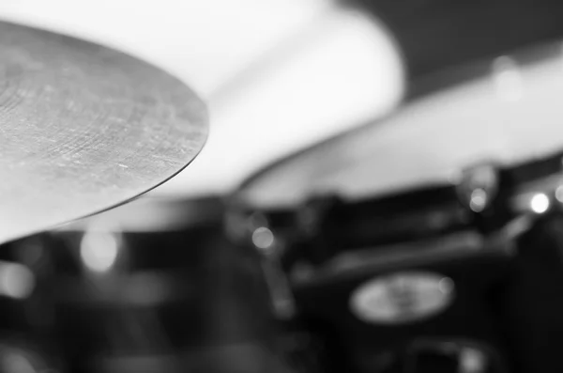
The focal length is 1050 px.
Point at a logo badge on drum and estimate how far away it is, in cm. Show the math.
Location: (402, 298)
Edges: (350, 305), (453, 289)
Span in the image = √((453 - 350)² + (305 - 289)²) = 104 px
True span ≈ 7.2 cm
Depth = focal length · true span / span in the image = 1050 · 7.2 / 104 = 72.7 cm
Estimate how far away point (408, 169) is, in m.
0.722
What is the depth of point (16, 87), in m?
0.503
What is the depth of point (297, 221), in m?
0.763
